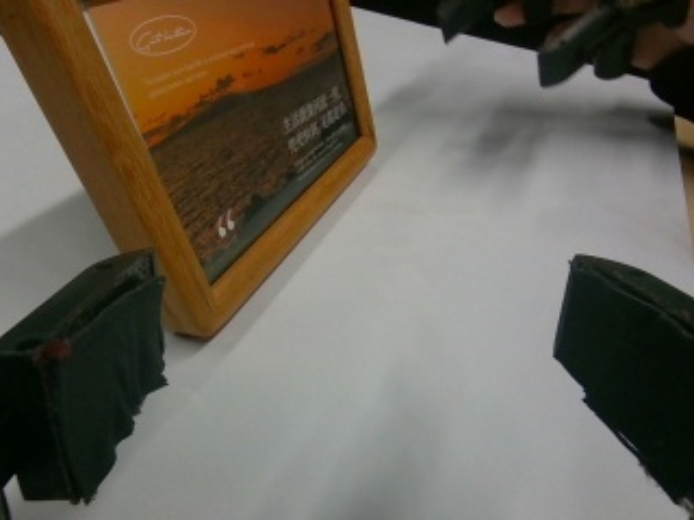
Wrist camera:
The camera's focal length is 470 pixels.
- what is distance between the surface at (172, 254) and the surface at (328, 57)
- It's about 14.1 cm.
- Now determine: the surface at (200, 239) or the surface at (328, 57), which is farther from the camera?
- The surface at (328, 57) is deeper.
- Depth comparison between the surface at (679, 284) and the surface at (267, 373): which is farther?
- That's the surface at (679, 284).
